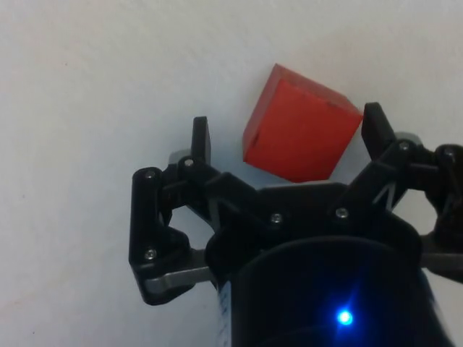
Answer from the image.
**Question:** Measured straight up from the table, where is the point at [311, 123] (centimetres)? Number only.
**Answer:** 5.9

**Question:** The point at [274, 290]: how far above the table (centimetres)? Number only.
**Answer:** 18.3

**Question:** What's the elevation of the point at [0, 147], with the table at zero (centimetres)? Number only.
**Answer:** 0.0

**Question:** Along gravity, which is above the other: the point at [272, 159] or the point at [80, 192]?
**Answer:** point at [272, 159]

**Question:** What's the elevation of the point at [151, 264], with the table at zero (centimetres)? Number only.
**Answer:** 15.1

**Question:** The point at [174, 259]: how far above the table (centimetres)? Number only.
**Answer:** 14.8

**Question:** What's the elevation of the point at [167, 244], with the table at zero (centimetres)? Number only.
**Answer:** 14.4

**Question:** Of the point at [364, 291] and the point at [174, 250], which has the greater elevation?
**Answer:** point at [364, 291]

